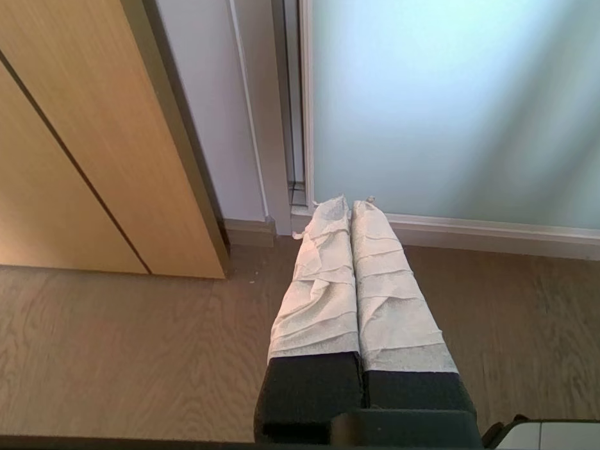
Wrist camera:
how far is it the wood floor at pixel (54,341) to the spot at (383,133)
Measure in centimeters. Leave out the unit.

72

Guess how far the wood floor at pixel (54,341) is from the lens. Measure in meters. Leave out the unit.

0.79

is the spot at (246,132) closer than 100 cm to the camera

Yes

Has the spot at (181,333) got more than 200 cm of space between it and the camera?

No

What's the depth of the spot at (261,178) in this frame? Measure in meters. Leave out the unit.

0.75

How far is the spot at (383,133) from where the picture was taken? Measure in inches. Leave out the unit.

27

